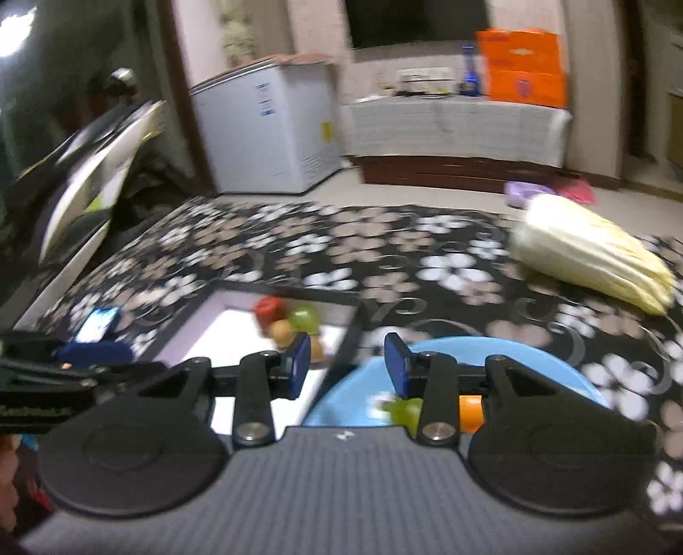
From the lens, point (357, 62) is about 6 feet away.
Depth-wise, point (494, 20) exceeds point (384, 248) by 3 feet.
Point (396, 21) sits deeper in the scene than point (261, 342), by 4 feet.
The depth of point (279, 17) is 6 feet.
